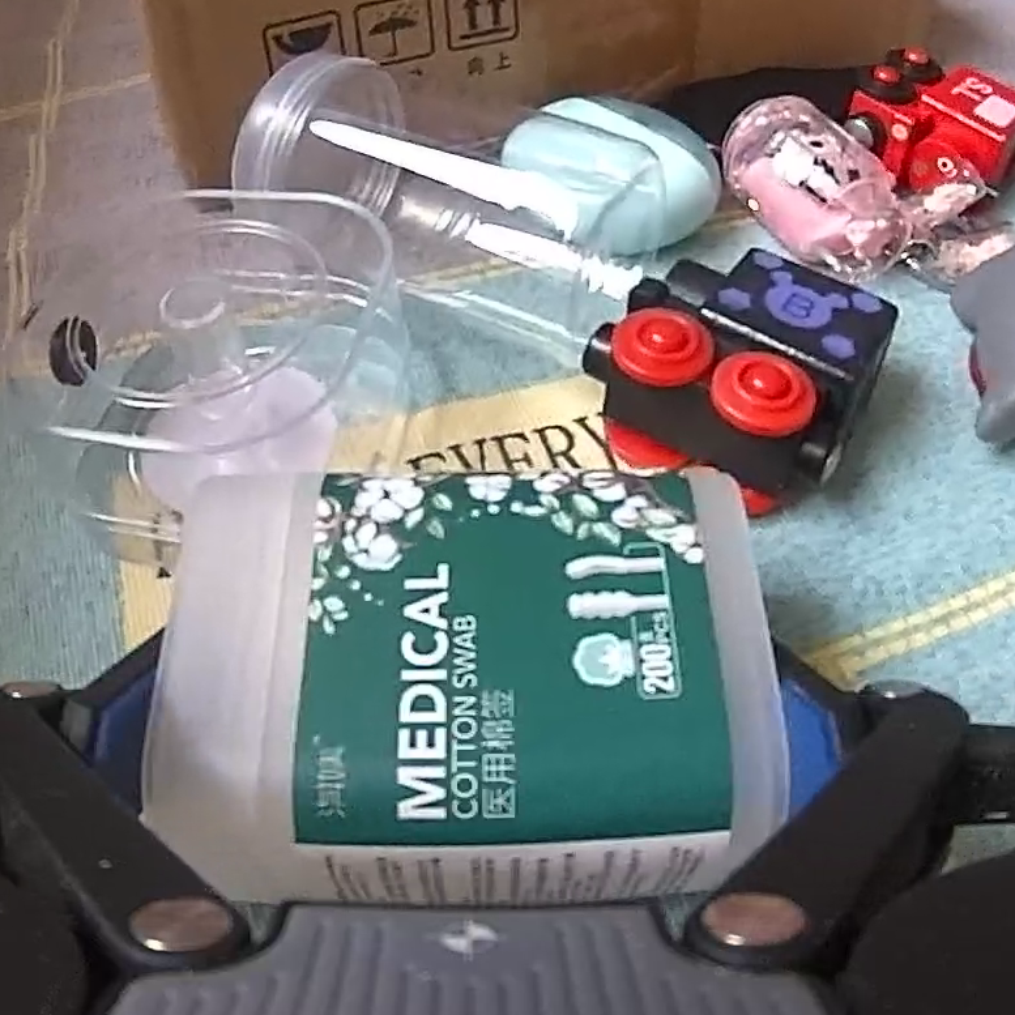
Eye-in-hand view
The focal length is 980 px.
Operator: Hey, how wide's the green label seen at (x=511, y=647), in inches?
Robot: 2 in wide.
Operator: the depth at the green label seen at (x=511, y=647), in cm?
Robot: About 12 cm from the camera.
